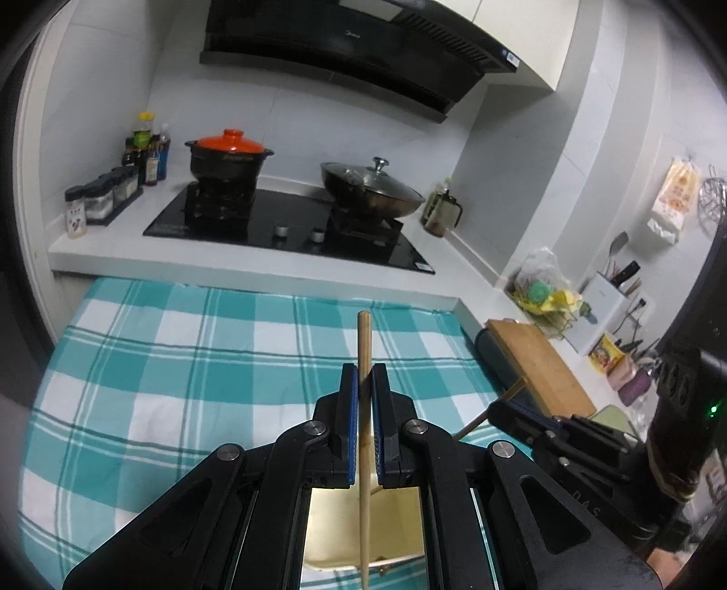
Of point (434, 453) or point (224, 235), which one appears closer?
point (434, 453)

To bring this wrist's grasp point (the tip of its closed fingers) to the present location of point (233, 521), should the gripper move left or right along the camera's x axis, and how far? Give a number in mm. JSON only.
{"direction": "left", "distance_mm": 30}

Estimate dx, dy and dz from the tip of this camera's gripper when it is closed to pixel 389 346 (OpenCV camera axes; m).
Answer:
(0.055, 0.056, 0.410)

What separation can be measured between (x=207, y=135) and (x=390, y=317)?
33.91 inches

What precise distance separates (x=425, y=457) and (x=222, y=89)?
1.066 metres

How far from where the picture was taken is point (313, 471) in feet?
0.223

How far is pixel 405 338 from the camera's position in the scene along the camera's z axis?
1.894 feet

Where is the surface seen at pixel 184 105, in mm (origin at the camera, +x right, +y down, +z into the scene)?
(-600, -665, 638)

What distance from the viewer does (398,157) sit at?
0.982m

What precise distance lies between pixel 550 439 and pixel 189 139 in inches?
44.54

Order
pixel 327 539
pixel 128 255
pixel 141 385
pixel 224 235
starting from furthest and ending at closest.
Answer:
pixel 224 235
pixel 128 255
pixel 141 385
pixel 327 539

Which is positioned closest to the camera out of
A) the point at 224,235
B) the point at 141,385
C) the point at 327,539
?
the point at 327,539

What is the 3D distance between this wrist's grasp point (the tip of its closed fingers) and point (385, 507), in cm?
27.4

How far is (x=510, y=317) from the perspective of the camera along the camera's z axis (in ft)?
2.328

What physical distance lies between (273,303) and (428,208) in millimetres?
838

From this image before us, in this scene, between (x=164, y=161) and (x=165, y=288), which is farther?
(x=164, y=161)

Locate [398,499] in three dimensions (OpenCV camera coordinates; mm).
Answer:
(48, 256, 293)

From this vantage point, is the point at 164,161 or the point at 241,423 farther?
the point at 164,161

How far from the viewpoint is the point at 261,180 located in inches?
35.04

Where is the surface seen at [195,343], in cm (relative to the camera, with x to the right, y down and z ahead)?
(-26.3, 6.8, 38.7)

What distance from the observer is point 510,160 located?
0.780m

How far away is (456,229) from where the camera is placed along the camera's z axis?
1.044 meters

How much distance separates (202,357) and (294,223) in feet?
1.499

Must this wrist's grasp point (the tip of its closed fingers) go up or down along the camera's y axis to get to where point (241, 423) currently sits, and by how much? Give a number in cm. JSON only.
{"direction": "down", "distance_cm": 12.6}

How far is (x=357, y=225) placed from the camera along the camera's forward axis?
0.778 m

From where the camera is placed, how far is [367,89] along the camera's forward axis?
768 millimetres

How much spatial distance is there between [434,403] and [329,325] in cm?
24.2
